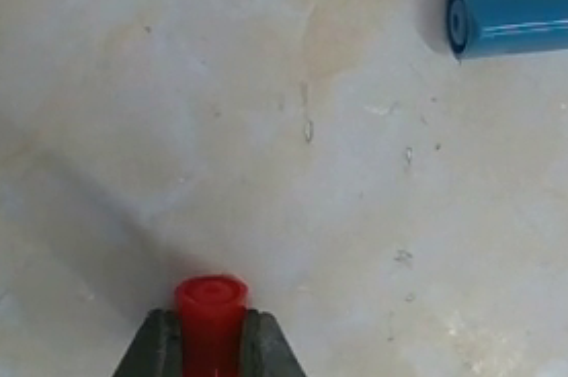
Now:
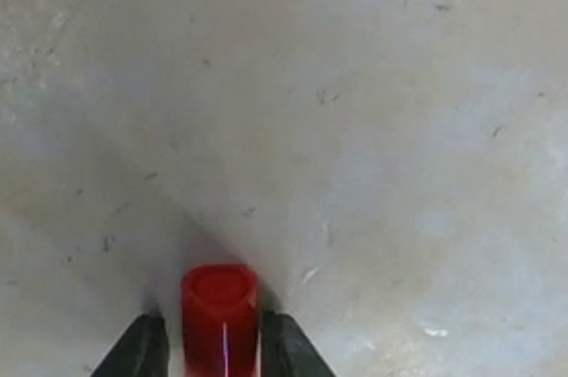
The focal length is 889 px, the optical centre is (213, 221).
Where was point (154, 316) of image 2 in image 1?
on the gripper
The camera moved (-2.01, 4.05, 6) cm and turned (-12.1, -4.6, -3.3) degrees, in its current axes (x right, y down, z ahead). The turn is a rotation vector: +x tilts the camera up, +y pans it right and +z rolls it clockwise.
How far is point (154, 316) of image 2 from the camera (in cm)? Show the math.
Same point in image 1: it moves with the camera, so can't triangulate
Estimated depth ≈ 14.4 cm
